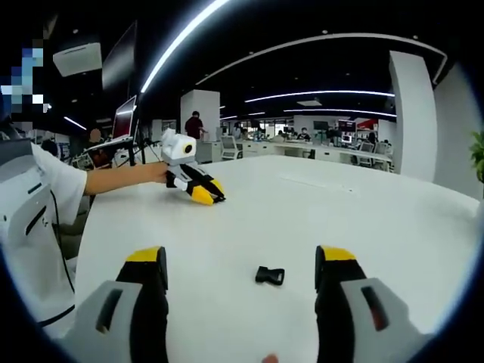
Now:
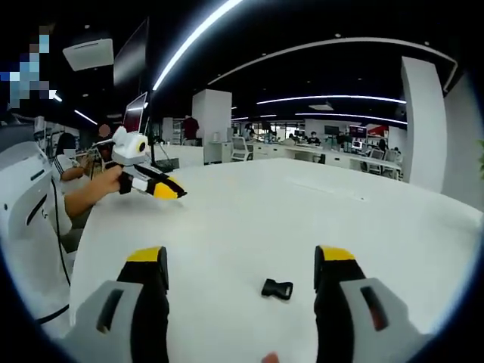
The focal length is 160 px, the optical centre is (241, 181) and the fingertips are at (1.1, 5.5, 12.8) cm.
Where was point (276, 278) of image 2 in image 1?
[268, 266]
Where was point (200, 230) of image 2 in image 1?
[196, 227]
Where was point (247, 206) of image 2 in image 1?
[239, 201]
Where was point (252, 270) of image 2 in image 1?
[245, 260]
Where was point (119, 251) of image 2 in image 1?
[120, 250]
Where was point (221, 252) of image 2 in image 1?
[217, 245]
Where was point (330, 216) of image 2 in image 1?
[321, 209]
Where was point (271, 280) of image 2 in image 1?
[264, 268]
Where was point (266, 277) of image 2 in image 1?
[259, 265]
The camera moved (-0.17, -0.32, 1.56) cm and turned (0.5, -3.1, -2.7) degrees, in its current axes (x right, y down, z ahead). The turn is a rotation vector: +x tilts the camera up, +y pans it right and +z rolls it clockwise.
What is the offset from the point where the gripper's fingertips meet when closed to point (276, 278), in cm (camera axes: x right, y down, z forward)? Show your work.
Match in image 1: (268, 266)
Lens distortion: too large to triangulate
Estimated depth ~ 15.0 cm
Right of the camera ~ 3.9 cm
Down from the camera ~ 10.8 cm
From the fingertips = (right, down, depth) - fingertips = (3.9, 10.8, 15.0) - (1.1, 5.5, 12.8) = (2.8, 5.3, 2.2) cm
Between the fingers? no
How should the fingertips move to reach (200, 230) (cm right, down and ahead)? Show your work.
Match in image 1: (196, 227)
Lens distortion: small
Corrected for the turn = (196, 227) rotated by (-0.5, 3.1, 2.7) degrees = (203, 226)
Shift in y = 226 - 230 = -4 px, too small to triangulate
Estimated depth ~ 24.3 cm
Right of the camera ~ -6.7 cm
Down from the camera ~ 7.9 cm
From the fingertips = (right, down, depth) - fingertips = (-6.7, 7.9, 24.3) - (1.1, 5.5, 12.8) = (-7.8, 2.4, 11.5) cm
Between the fingers? no
